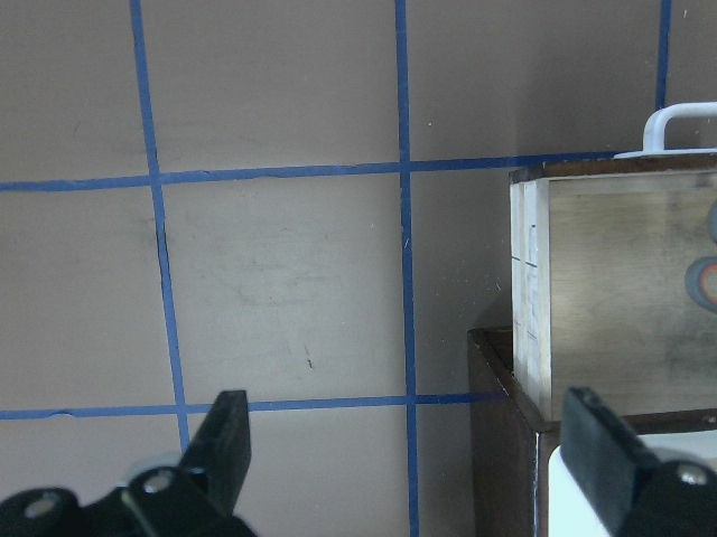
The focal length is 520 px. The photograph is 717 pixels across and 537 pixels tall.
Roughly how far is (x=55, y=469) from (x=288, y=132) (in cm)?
42.8

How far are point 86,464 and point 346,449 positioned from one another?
27.3cm

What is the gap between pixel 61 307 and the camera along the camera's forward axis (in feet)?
1.70

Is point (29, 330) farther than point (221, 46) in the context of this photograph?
Yes

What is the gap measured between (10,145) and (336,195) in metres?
0.31

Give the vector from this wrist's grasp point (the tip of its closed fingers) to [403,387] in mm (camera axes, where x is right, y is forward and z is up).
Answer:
(25, 371, -84)

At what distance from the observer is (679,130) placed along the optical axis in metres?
0.49

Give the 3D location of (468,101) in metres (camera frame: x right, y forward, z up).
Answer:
(0.093, 0.482, 0.153)

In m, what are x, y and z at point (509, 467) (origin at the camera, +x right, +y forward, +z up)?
(0.104, 0.385, -0.148)

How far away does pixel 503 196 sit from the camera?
1.632 feet

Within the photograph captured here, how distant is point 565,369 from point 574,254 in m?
0.09

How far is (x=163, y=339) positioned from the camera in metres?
0.52

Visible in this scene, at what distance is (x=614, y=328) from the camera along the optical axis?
39.0 cm

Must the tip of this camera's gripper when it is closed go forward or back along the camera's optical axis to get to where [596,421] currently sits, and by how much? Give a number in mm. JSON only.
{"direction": "back", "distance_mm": 39}

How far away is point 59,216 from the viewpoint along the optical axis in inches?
19.72

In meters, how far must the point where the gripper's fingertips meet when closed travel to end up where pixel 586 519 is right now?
0.21

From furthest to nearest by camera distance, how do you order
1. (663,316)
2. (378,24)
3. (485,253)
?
(485,253)
(378,24)
(663,316)

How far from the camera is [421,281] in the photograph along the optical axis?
0.51 m

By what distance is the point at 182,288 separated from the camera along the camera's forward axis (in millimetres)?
513

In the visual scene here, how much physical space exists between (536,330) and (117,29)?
44.2 centimetres

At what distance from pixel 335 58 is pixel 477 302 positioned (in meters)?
0.27

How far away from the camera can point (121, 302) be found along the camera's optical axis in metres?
0.52

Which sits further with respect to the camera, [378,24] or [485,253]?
[485,253]

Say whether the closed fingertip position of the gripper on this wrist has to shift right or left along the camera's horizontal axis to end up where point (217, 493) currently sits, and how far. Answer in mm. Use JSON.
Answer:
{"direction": "left", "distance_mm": 44}

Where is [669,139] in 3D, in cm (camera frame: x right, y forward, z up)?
(28.2, 48.7, 11.9)

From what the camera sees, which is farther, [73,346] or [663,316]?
[73,346]

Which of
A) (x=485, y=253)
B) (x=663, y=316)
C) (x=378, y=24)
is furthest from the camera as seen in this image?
(x=485, y=253)
